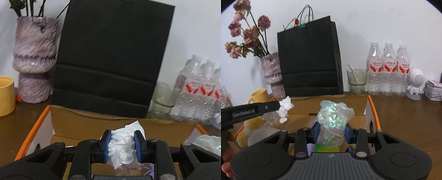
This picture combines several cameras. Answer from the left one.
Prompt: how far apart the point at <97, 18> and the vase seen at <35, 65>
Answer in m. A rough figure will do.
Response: ~0.19 m

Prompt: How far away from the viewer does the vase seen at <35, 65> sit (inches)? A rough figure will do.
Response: ~14 in

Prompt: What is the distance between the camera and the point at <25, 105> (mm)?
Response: ~387 mm

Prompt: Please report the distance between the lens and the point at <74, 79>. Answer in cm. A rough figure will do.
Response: ~37 cm

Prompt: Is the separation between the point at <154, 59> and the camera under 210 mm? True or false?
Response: false

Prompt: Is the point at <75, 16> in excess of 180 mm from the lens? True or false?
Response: true

